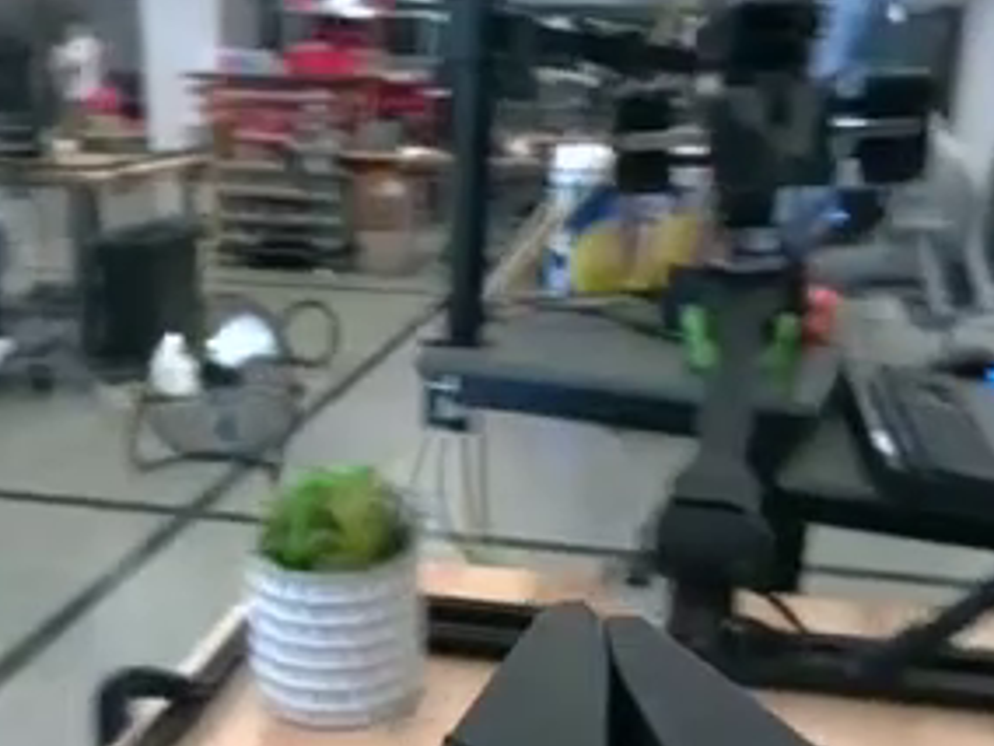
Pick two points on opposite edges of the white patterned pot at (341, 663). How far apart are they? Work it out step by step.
True size ≈ 11.9 cm
Edges: (249, 646), (423, 634)
Size in pixels = sqrt((423 - 249)^2 + (646 - 634)^2) = 174 px
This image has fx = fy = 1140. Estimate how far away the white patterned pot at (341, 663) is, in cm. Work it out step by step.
Depth = focal length * true size / size in pixels = 1140 * 11.9 / 174 = 78.0 cm
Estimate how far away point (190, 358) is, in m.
3.228
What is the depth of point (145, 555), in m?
2.618
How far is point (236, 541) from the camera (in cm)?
268.2
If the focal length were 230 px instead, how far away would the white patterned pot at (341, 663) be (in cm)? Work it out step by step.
Depth = focal length * true size / size in pixels = 230 * 11.9 / 174 = 15.7 cm
